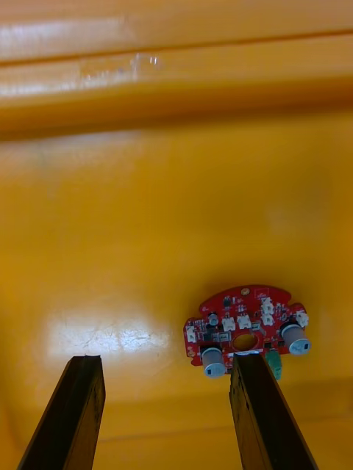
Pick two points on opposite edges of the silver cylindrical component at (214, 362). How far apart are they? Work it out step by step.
Actual size ≈ 1.5 cm
Edge pixels: (203, 365), (223, 360)
Size in the image = √((223 - 203)² + (365 - 360)²) = 21 px
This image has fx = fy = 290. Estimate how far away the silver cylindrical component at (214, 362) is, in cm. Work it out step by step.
Depth = focal length · actual size / size in the image = 290 · 1.5 / 21 = 20.7 cm
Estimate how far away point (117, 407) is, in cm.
24.3
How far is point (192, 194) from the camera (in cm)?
19.1
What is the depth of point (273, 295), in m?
0.20
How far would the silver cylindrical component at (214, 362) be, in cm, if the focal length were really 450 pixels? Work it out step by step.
Depth = focal length · actual size / size in the image = 450 · 1.5 / 21 = 32.1 cm
